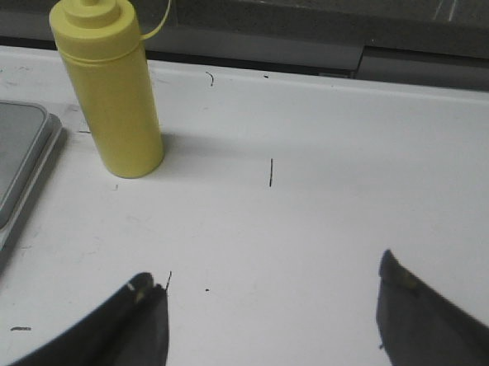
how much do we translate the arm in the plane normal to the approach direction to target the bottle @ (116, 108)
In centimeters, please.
12.3 cm to the left and 1.5 cm up to line up with the bottle @ (116, 108).
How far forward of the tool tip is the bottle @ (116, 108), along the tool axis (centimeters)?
Roughly 23.5 cm ahead of the tips.
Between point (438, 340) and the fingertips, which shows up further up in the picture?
The fingertips are further up in the picture.
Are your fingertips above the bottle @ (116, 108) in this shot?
No.
